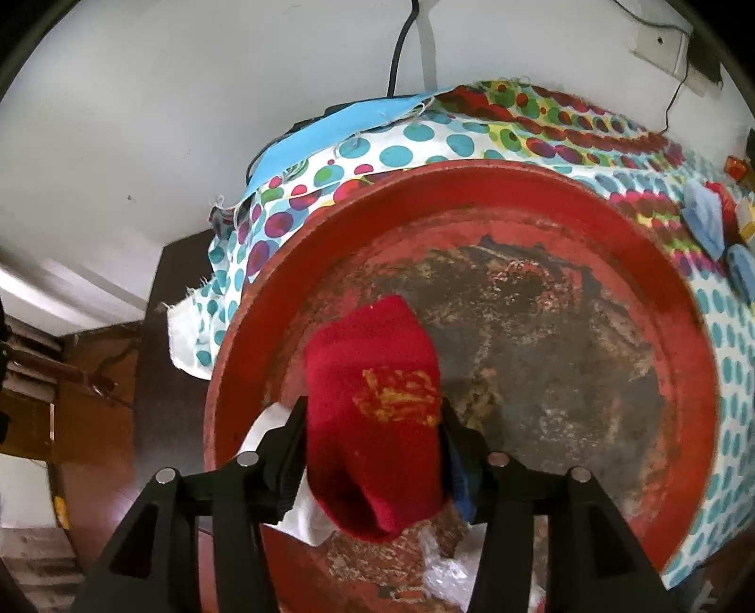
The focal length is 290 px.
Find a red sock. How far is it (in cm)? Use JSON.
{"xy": [373, 377], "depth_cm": 9.8}
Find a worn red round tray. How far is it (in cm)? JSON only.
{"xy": [472, 189], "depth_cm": 16.3}
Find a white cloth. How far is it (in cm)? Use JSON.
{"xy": [302, 514], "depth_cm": 9.8}
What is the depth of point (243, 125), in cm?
25.4
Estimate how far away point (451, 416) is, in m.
0.099
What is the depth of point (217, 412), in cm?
12.9
